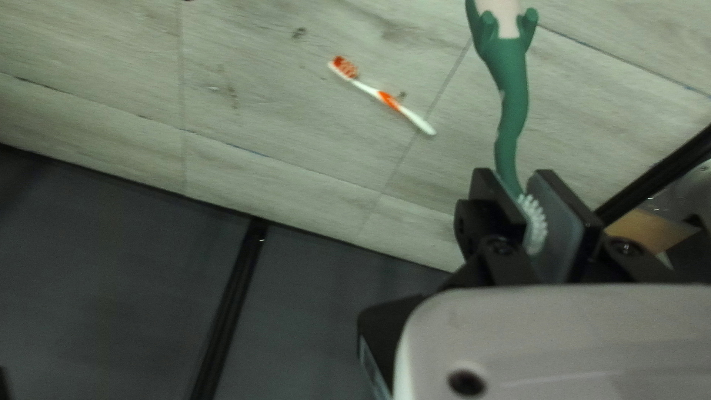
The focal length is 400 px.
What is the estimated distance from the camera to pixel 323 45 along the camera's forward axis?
0.45 m

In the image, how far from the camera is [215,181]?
2.146ft

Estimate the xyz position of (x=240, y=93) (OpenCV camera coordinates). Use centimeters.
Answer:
(-14.3, -13.6, 51.2)

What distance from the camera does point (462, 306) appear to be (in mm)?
78

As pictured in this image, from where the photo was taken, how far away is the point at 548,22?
0.39 m

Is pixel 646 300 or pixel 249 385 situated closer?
pixel 646 300

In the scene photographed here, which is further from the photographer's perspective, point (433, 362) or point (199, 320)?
point (199, 320)

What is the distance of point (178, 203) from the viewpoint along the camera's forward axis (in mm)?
788

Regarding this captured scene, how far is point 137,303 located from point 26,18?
0.43 meters

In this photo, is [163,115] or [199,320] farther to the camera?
[199,320]

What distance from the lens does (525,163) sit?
1.756ft

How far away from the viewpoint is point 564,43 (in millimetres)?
408

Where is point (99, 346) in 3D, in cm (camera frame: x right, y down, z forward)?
(-38.5, 22.3, 60.6)

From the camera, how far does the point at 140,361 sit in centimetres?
61.8

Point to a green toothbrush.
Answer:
[513, 111]

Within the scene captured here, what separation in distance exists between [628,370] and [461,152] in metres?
0.49

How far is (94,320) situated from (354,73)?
54.9cm

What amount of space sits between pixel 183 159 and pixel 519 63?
58.0cm
